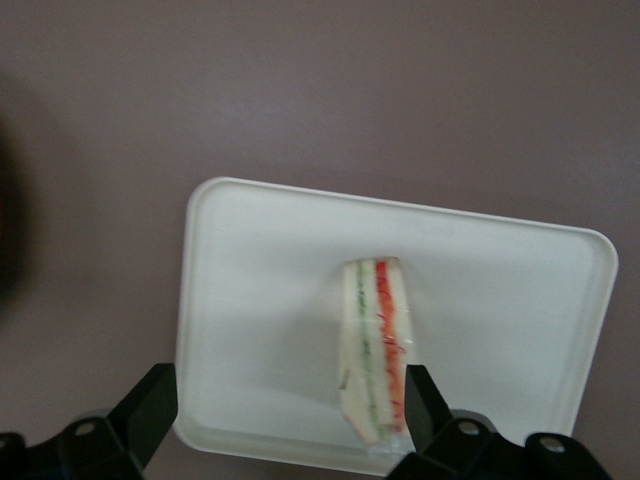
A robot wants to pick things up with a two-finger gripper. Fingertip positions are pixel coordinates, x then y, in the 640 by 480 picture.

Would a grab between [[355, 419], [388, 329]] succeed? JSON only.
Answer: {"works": false, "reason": "slips"}

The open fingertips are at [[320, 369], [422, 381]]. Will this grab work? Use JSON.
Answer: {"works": true}

